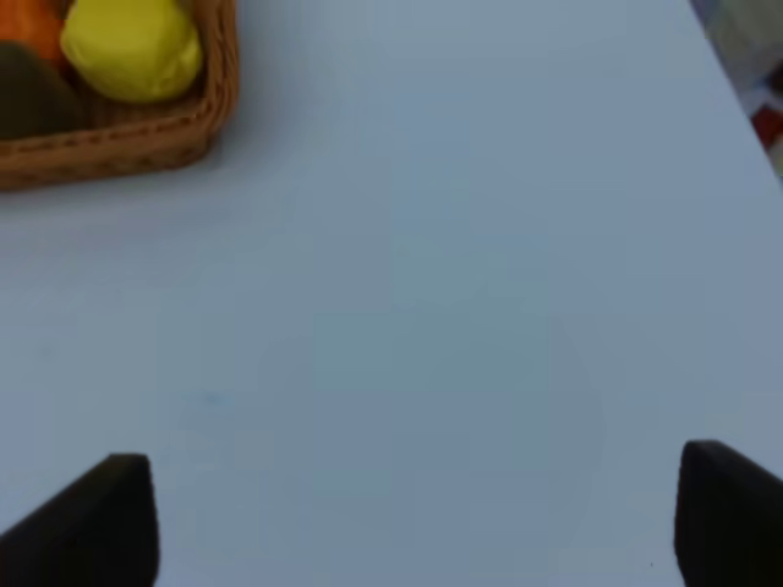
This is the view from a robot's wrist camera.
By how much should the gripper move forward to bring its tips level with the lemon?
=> 13.7 inches.
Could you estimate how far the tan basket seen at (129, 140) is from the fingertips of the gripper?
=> 13.5 inches.
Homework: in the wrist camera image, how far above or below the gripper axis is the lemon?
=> Up by 1.7 inches.
